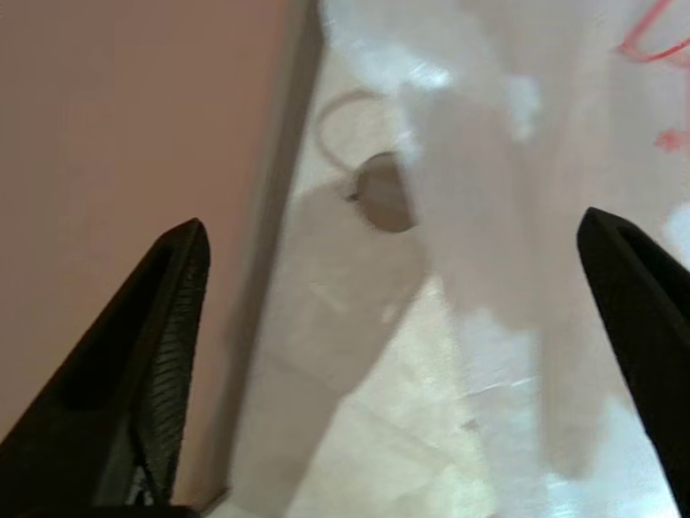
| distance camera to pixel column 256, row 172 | 42 cm |
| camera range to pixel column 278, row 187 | 45 cm |
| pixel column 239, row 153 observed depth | 39 cm |
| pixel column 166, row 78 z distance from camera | 31 cm |
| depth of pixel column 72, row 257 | 30 cm |
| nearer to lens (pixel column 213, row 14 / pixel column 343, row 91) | pixel column 213, row 14 |
